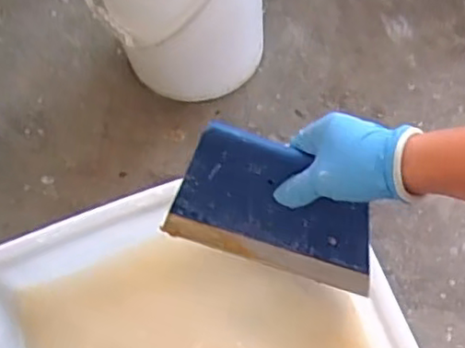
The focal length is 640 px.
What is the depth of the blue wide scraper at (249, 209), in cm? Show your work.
Endpoints: (177, 191), (370, 252)
Actual size ≈ 17.5 cm
Size in pixels = √((370 - 177)² + (252 - 191)²) = 202 px
Depth = focal length · actual size / size in pixels = 640 · 17.5 / 202 = 55.4 cm
